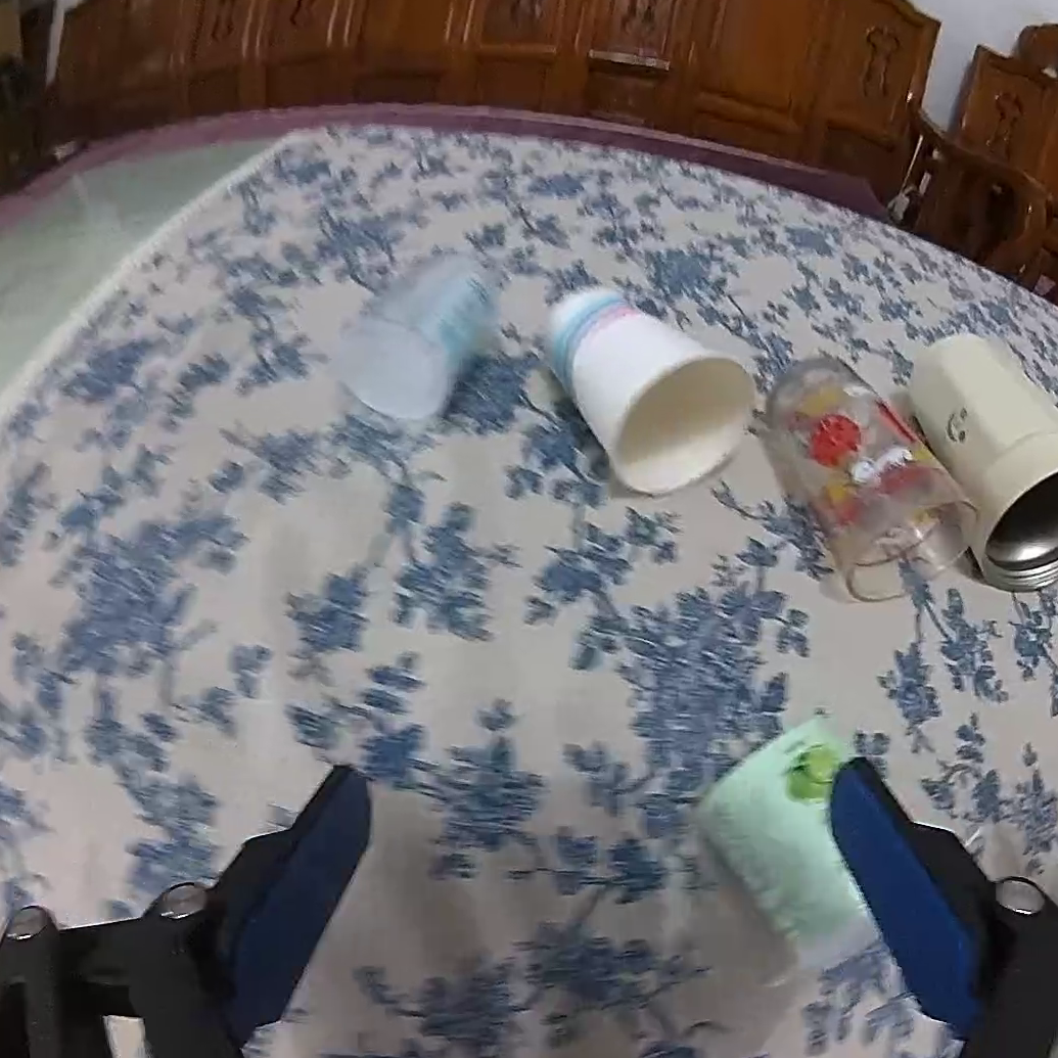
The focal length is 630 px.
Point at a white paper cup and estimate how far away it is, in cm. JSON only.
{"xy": [668, 408], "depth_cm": 24.3}
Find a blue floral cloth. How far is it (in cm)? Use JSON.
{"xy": [185, 583], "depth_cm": 20.9}
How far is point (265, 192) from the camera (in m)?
0.404
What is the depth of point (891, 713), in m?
0.232
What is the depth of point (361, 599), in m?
0.221
